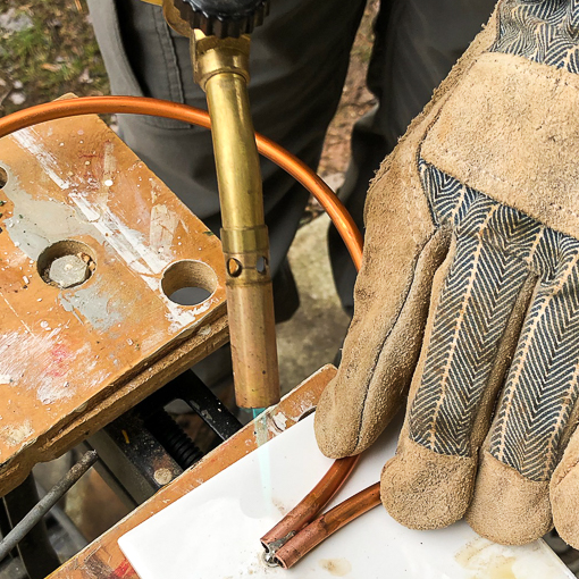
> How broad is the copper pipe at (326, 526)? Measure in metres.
0.006
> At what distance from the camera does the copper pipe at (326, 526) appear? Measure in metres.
0.299
